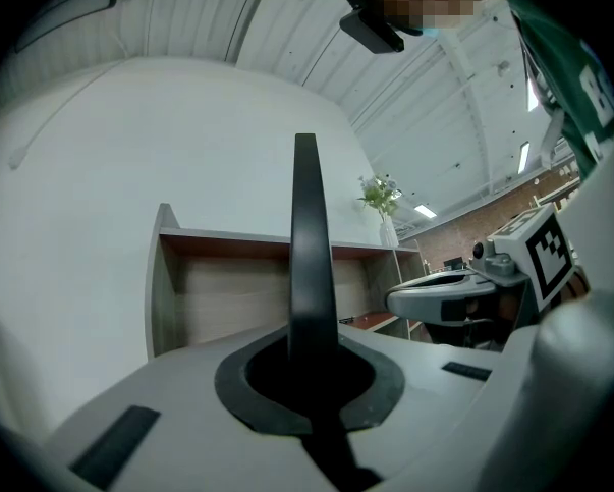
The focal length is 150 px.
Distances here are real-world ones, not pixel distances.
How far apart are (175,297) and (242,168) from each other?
0.427 metres

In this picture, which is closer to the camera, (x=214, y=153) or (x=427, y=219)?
(x=214, y=153)

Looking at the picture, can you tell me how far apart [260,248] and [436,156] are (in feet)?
11.345

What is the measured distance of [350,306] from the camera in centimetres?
49.1

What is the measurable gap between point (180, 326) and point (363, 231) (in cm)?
70.8

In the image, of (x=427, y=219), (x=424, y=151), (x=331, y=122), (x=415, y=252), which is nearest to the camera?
(x=415, y=252)

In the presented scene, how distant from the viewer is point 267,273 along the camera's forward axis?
15.31 inches

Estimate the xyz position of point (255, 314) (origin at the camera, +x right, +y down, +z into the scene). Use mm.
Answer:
(-124, 164, 340)

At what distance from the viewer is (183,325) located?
253mm

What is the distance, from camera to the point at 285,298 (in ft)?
1.284

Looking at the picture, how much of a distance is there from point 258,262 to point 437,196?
5092 millimetres

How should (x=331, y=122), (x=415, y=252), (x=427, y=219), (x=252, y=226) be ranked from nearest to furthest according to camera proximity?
(x=252, y=226)
(x=415, y=252)
(x=331, y=122)
(x=427, y=219)

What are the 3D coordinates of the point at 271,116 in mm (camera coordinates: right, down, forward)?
(-178, -660, 638)

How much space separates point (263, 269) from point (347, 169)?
0.721 metres

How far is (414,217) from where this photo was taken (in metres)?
4.537

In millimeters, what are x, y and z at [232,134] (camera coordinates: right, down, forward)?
(-284, -430, 483)

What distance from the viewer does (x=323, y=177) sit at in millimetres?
654

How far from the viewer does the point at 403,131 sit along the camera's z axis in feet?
5.570

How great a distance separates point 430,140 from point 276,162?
277.1 centimetres

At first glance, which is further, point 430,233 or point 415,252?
point 430,233

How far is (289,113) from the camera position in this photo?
733mm

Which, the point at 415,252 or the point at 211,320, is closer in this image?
the point at 211,320

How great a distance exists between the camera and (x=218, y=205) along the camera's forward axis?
0.384 meters
